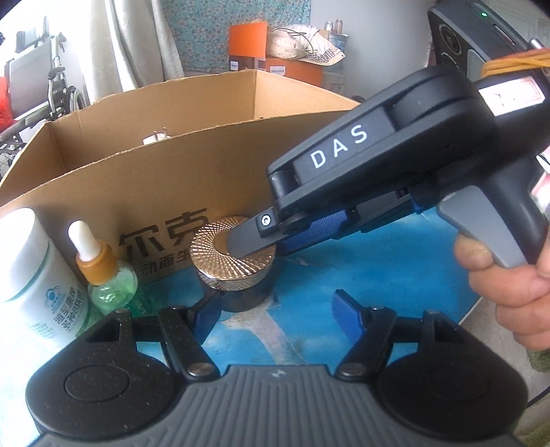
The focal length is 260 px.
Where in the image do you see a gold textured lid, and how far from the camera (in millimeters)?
[220, 258], 159 millimeters

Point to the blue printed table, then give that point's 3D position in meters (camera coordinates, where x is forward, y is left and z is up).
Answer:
(378,275), at (0.216, -0.092, -0.038)

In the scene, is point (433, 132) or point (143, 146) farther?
point (143, 146)

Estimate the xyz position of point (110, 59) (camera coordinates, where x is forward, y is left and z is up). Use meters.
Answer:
(0.806, 0.784, 0.818)

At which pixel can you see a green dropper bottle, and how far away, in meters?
(107, 279), 0.118 meters

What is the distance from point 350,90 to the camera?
7.740 feet

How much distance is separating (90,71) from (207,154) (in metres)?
1.250

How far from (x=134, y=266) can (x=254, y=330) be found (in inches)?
4.12

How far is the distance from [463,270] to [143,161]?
30.5 centimetres

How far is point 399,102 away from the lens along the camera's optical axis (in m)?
0.068

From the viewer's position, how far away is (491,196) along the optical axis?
0.080 m

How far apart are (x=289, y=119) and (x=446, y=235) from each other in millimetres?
232

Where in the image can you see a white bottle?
[31, 275]

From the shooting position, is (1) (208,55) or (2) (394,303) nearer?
(2) (394,303)

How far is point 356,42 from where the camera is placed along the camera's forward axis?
6.474ft

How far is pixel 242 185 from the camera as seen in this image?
0.624 ft

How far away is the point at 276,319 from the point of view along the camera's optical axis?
0.597 feet

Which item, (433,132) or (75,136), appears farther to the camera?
(75,136)

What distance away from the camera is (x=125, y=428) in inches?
1.34

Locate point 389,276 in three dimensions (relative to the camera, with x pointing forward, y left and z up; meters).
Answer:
(0.216, -0.103, -0.039)

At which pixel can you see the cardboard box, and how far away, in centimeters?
(206,172), 16.4 centimeters

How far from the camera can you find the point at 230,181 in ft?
0.594
